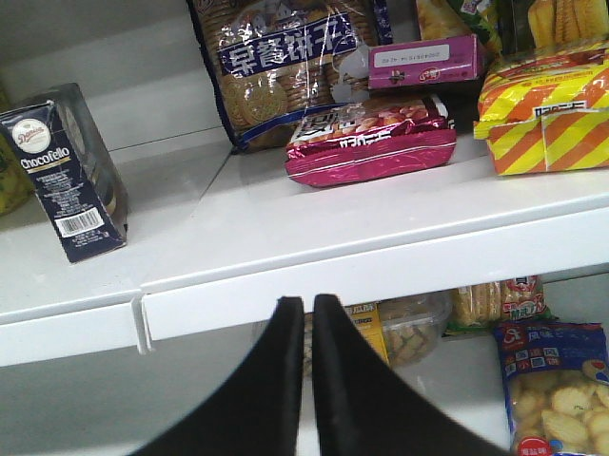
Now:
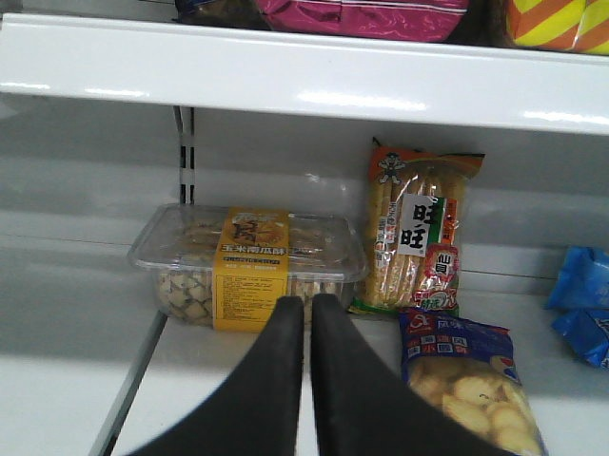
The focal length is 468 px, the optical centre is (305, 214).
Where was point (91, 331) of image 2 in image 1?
hidden
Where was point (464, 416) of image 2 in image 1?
[563, 430]
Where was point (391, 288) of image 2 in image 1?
[479, 307]
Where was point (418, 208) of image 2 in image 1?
hidden
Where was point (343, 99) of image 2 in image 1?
[371, 289]
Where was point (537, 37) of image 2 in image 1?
[516, 170]
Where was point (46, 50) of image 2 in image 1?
[175, 307]
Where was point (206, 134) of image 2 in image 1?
hidden
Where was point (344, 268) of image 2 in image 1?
[430, 308]
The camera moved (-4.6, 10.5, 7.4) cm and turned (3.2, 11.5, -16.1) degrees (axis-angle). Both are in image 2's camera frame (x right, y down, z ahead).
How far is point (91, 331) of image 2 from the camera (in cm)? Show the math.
In image 1: hidden, so can't triangulate
Depth: about 49.2 cm
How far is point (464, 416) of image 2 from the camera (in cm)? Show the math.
In image 1: (563, 430)
Lens distortion: small
With the camera's turn undone = (563, 430) rotated by (-3.2, -11.5, 16.1) degrees = (390, 494)
Disparity in y = 494 - 416 = 78 px
Pixels from centre = 494 - 214 = 280 px
Depth = (focal length * move down - pixels from centre * move ahead) / disparity = (468 * 10.5 - 280 * 7.4) / 78 = (4914 - 2072) / 78 = 2842 / 78 = 36.4 cm
